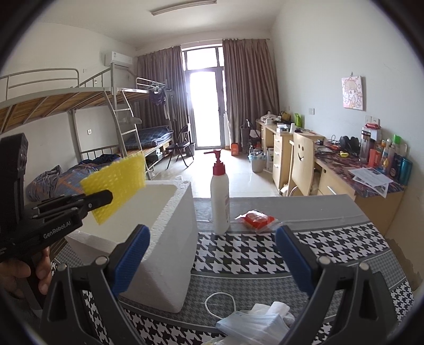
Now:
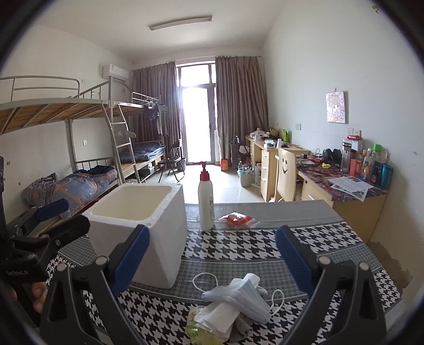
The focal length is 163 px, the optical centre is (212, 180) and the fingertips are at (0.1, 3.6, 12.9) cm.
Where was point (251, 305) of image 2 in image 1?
[277, 342]
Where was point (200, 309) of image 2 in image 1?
[215, 343]
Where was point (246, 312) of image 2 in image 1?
out of view
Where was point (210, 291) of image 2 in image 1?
[226, 320]
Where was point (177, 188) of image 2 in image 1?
[183, 189]
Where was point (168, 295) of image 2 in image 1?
[176, 320]
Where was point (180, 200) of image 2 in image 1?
[188, 202]
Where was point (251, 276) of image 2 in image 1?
[278, 305]
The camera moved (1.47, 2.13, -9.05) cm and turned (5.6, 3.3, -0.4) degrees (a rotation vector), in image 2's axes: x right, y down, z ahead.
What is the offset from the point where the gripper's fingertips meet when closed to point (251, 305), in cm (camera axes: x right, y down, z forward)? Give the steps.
Same point in image 1: (277, 342)
Lens distortion: too large to triangulate
Depth by eye ≈ 17.9 cm
Right of the camera ≈ 5.6 cm
Down from the camera ≈ 17.8 cm
Offset = (right, down, depth) - fingertips = (5.6, 17.8, 17.9) - (0.1, 3.6, 12.9) = (5.5, 14.2, 5.0) cm
Between the fingers? no
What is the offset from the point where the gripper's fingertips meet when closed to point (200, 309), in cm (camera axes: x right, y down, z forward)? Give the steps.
Same point in image 1: (215, 343)
Lens distortion: too large to triangulate
Depth by eye ≈ 20.3 cm
Right of the camera ≈ -2.0 cm
Down from the camera ≈ 20.9 cm
Offset = (right, down, depth) - fingertips = (-2.0, 20.9, 20.3) - (0.1, 3.6, 12.9) = (-2.1, 17.3, 7.4) cm
Between the fingers? no
